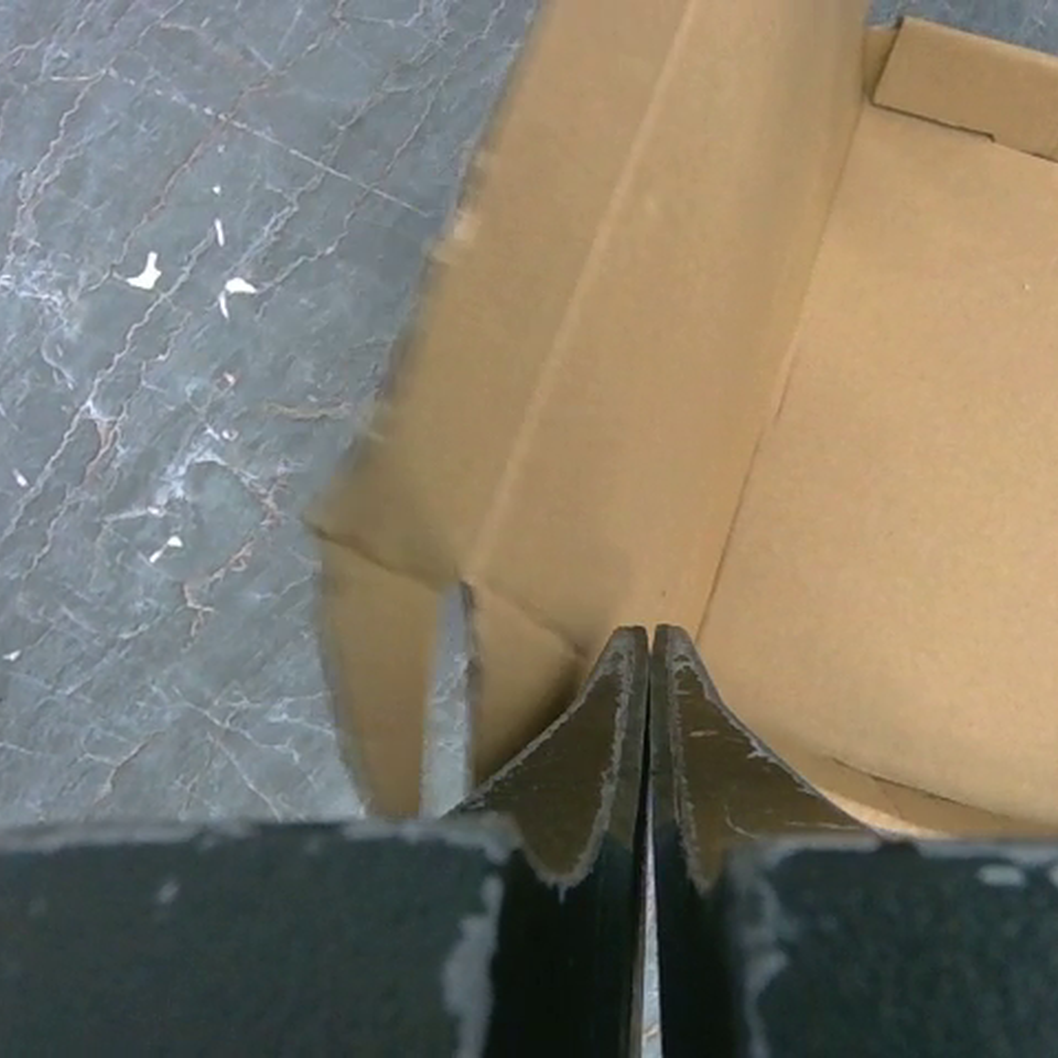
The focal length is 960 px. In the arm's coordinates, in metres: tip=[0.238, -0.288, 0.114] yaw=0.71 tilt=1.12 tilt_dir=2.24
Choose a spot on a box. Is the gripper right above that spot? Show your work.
Box: at (851, 397)
Spot straight below the gripper: (625, 694)
Error right in the picture ≈ 0.063 m
Error up in the picture ≈ 0.081 m
Picture right, in the arm's axes = (cos(yaw), sin(yaw)) = (cos(0.71), sin(0.71)) = (0.758, 0.652)
Picture up, in the arm's axes = (-sin(yaw), cos(yaw)) = (-0.652, 0.758)
Move = error right × picture right + error up × picture up = 0.063 × (0.758, 0.652) + 0.081 × (-0.652, 0.758) = (-0.005, 0.102) m
Target = tip + move = (0.238, -0.288) + (-0.005, 0.102) = (0.233, -0.186) m
Distance to move = √((-0.005)² + 0.102²) = 0.102 m
Lined up (within 0.02 m)? 0.102 ≥ 0.02, so no
